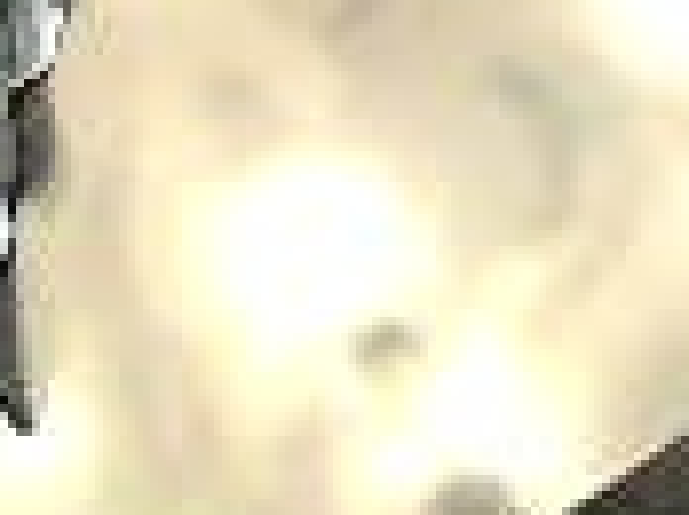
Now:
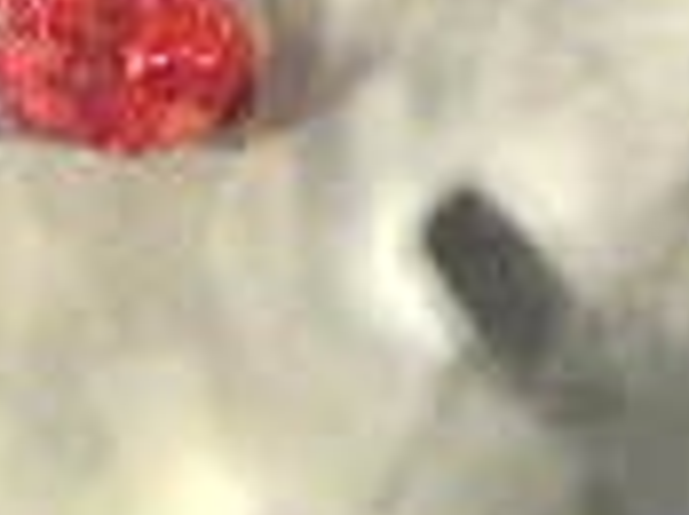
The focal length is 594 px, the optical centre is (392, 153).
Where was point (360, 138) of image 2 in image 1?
out of view
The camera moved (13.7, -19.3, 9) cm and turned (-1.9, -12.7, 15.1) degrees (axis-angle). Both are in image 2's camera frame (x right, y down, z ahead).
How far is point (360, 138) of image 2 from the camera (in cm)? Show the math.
Same point in image 1: out of view, so can't triangulate
Depth by eye ≈ 15.4 cm
